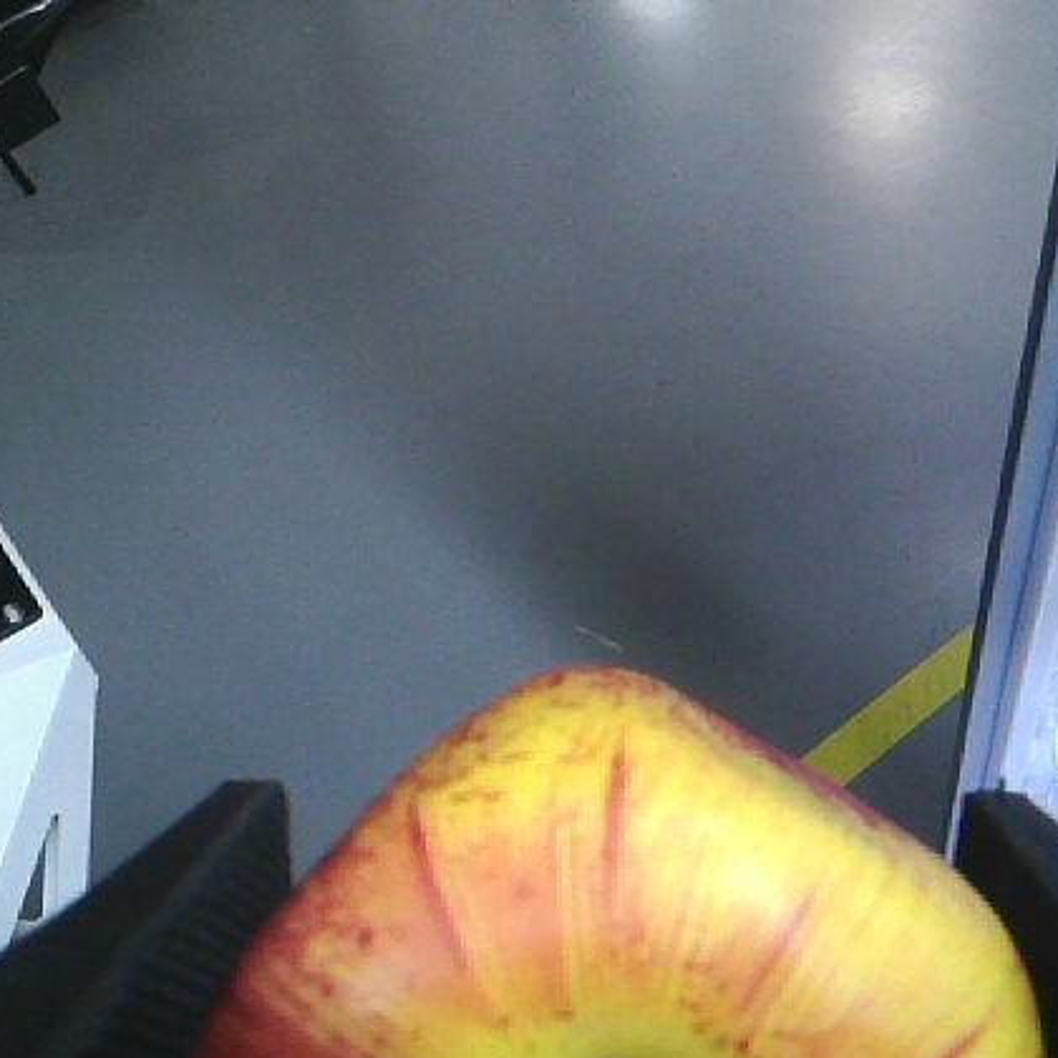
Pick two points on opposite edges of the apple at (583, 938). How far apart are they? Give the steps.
Physical size ≈ 5.6 cm
Edge pixels: (255, 938), (1006, 938)
Apparent size = 1006 - 255 = 751 px
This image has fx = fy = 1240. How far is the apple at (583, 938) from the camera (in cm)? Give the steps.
Depth = focal length × physical size / apparent size = 1240 × 5.6 / 751 = 9.2 cm
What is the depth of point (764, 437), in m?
1.70
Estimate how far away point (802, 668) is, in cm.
141.8
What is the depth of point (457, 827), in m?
0.09
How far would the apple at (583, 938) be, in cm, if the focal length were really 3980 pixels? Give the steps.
Depth = focal length × physical size / apparent size = 3980 × 5.6 / 751 = 29.7 cm
